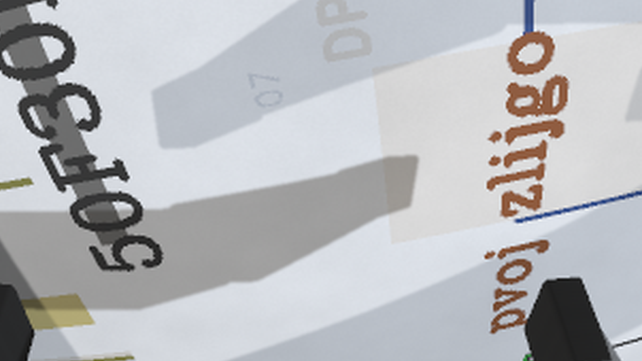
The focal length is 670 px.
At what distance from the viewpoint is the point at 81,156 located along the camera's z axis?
6.34 inches

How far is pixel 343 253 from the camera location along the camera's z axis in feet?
0.640

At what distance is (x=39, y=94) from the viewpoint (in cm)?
14.7

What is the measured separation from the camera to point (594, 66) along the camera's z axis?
16.0cm

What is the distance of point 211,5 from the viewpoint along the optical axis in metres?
0.138

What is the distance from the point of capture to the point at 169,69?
0.484 feet

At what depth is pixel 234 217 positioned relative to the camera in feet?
0.593
